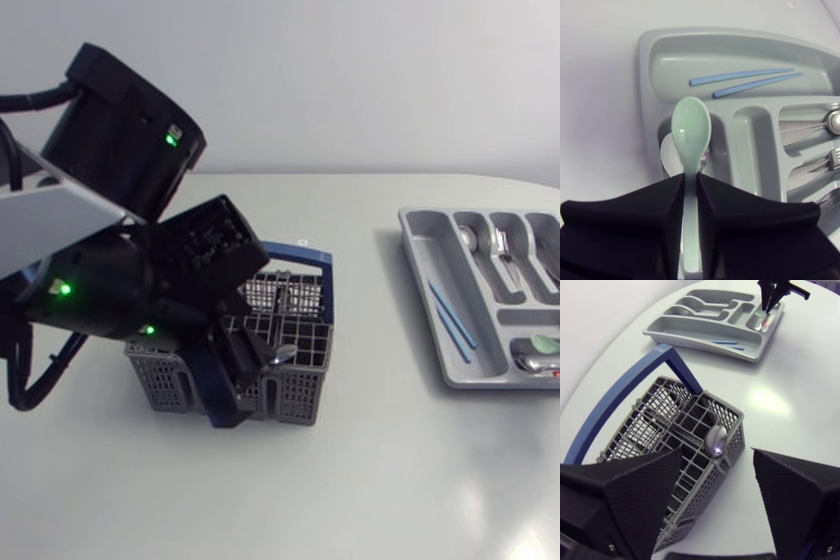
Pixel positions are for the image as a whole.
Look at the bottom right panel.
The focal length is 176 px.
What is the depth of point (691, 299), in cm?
53.1
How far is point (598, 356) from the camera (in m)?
0.57
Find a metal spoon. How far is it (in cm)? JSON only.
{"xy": [715, 438], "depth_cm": 17.7}
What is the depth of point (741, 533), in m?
0.23
